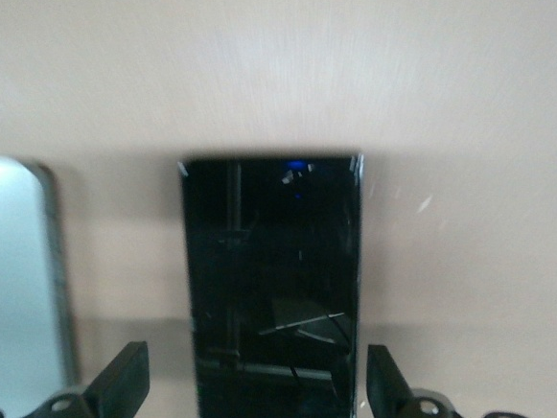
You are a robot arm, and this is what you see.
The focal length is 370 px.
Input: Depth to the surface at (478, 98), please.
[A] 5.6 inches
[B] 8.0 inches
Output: A
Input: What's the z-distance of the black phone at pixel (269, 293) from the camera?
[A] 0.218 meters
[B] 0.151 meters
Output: B
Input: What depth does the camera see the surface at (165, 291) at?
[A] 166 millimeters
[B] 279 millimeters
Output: A
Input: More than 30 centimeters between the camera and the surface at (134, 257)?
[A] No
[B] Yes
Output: A
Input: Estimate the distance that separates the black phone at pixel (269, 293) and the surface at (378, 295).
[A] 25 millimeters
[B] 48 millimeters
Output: B
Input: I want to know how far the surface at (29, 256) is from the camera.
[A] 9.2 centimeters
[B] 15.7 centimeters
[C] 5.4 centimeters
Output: B
